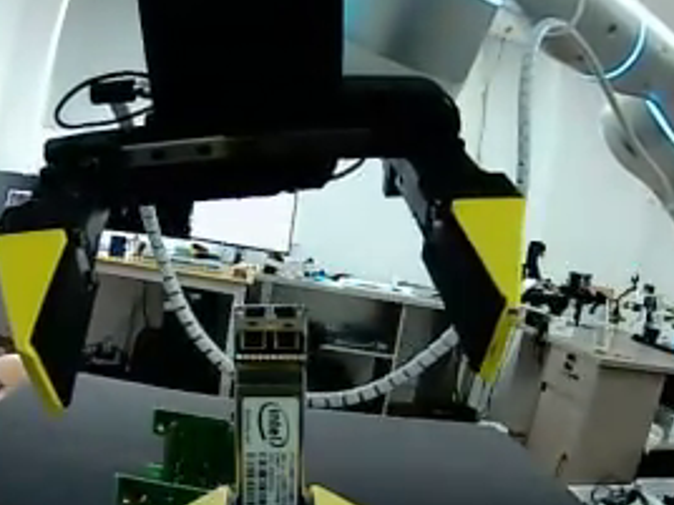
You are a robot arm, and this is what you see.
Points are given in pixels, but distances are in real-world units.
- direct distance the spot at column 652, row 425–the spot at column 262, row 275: 198.5 centimetres.
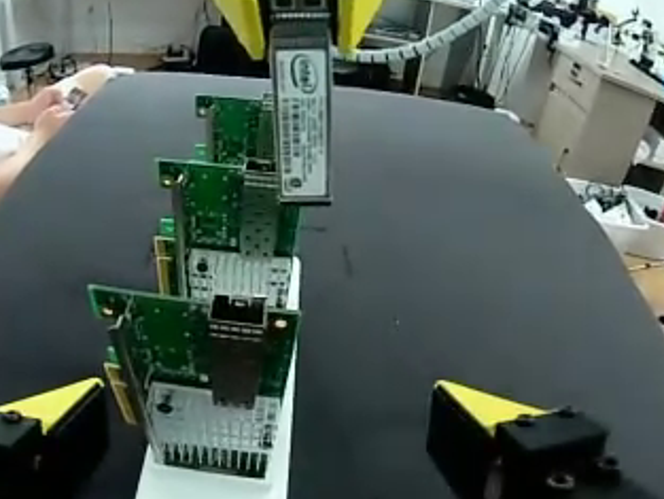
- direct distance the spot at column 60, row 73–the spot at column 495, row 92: 274.3 centimetres.
